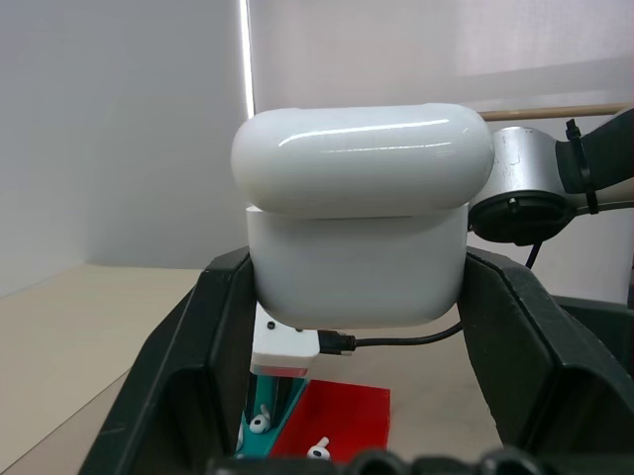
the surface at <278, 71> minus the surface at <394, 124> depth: 0.922m
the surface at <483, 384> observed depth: 0.080m
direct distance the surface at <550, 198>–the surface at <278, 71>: 0.867m
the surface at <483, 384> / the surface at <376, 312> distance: 0.026m
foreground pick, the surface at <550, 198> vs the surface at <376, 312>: the surface at <376, 312>
